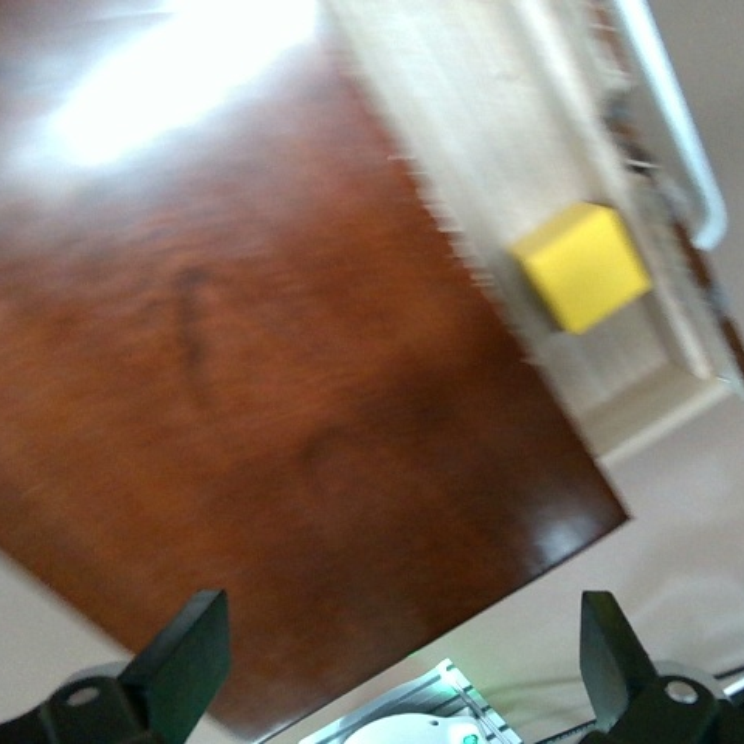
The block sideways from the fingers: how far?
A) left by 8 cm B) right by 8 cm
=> B)
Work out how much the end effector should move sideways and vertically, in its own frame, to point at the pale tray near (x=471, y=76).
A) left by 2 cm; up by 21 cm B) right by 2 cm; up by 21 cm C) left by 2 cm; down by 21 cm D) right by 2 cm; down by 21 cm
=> B)
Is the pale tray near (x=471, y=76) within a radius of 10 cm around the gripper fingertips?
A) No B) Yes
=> A)
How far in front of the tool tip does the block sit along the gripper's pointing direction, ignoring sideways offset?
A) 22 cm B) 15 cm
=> B)
